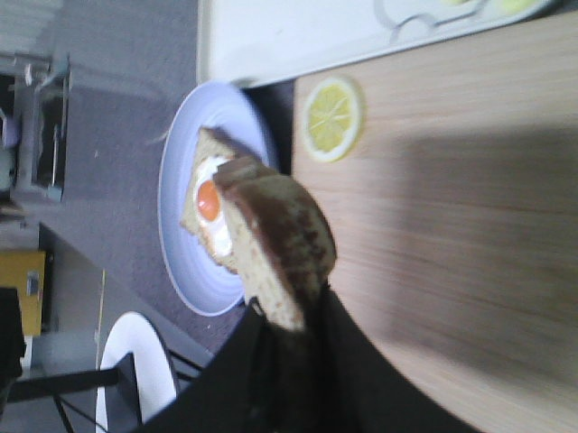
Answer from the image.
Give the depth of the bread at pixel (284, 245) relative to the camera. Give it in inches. Somewhere near 3.9 inches.
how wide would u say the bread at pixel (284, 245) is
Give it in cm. Roughly 2.7 centimeters.
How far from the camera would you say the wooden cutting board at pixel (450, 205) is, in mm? It's roughly 229 millimeters from the lens.
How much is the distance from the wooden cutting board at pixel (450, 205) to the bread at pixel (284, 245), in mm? The distance is about 154 millimeters.
